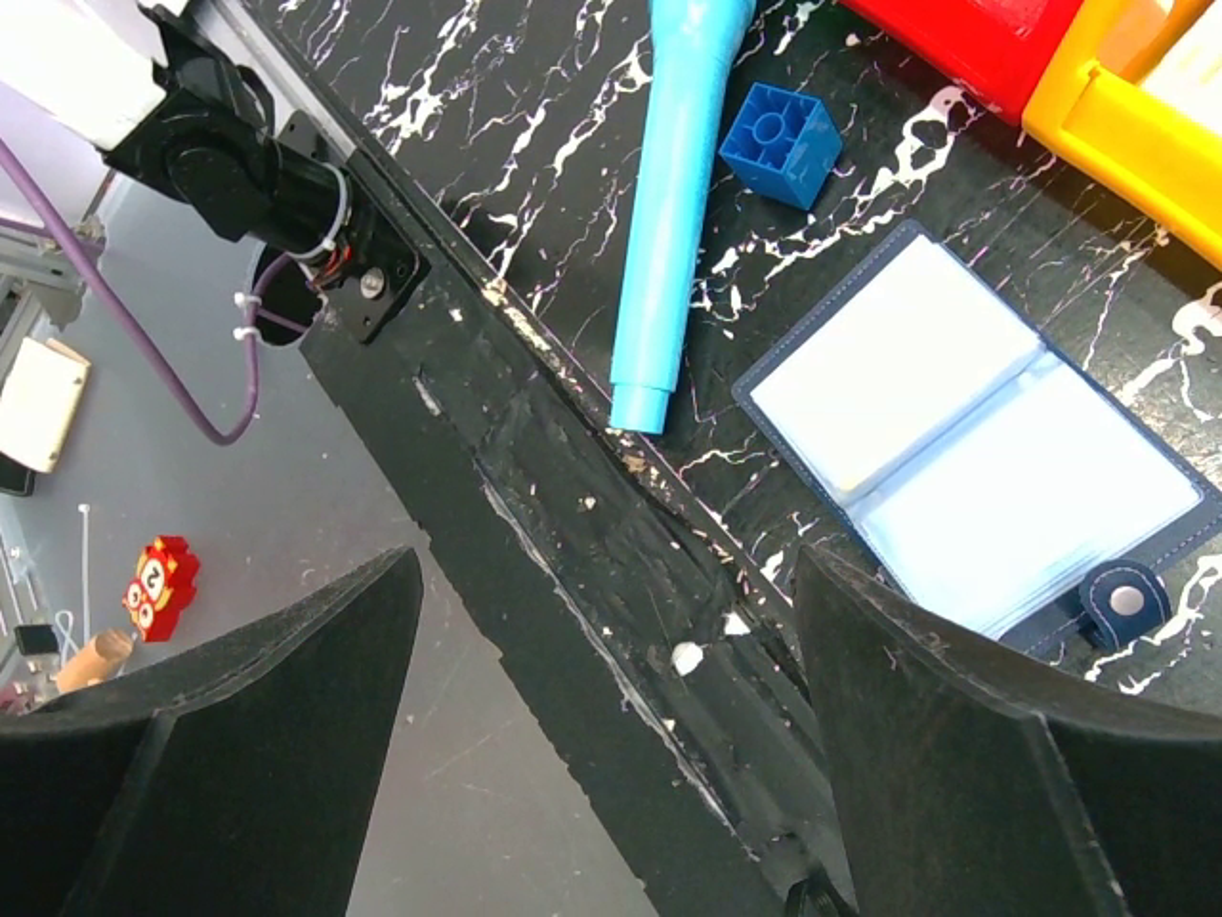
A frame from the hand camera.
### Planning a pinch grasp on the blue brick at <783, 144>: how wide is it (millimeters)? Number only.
48

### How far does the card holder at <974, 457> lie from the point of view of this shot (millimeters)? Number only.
282

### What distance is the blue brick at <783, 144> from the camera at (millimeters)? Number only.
306

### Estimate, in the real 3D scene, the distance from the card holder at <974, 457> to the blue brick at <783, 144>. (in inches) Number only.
5.8

